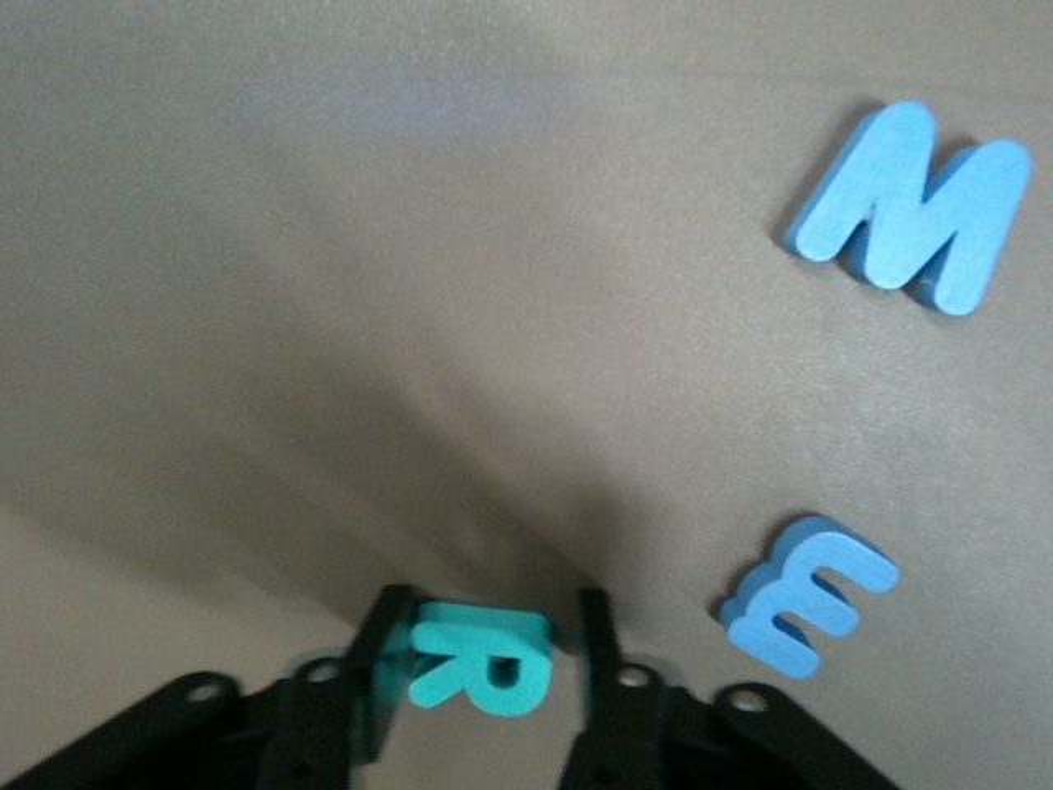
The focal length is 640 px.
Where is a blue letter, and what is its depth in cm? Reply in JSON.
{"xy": [938, 231], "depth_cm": 11.9}
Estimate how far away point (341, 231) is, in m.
0.132
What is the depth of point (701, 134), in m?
0.123
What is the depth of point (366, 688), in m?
0.124
